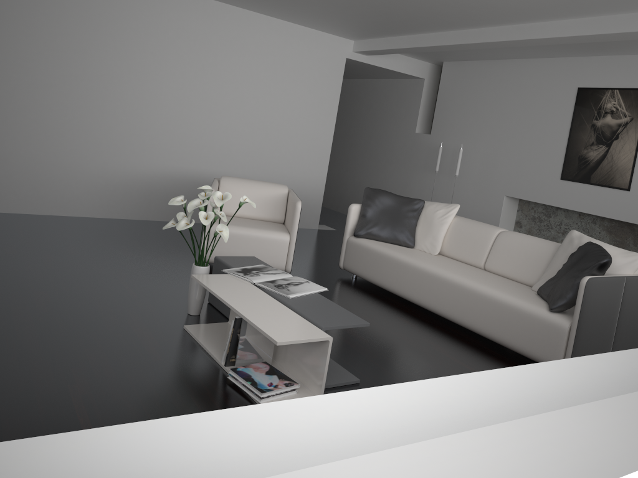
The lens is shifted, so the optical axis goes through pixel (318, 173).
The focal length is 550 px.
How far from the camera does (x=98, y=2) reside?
17.8ft

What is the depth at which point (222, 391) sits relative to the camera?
248 cm

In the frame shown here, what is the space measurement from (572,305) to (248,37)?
4487 mm

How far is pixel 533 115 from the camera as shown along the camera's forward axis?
6.29 meters

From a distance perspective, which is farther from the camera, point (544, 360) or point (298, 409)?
point (544, 360)

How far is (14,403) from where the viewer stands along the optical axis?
212 cm

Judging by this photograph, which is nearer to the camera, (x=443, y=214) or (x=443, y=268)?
(x=443, y=268)

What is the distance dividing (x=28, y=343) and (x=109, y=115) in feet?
11.2

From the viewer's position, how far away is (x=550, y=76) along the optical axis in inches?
242

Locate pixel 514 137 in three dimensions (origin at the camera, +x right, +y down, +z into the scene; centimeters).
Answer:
(231, -43, 647)

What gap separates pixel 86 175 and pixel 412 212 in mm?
3296

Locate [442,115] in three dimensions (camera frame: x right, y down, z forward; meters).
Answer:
(1.68, -0.79, 7.50)

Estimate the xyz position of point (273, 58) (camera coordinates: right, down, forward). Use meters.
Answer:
(-0.54, -1.37, 6.53)

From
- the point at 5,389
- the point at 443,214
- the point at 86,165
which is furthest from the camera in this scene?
the point at 86,165

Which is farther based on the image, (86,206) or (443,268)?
(86,206)

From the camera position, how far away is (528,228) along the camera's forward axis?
6.52 m

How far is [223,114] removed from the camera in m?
6.29

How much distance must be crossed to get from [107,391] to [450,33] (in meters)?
4.69

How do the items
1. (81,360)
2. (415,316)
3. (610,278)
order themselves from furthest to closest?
(415,316)
(610,278)
(81,360)

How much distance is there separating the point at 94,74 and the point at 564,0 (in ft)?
14.2

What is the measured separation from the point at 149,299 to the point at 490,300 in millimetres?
2230

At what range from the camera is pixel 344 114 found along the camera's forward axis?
9428 mm

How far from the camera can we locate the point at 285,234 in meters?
4.48
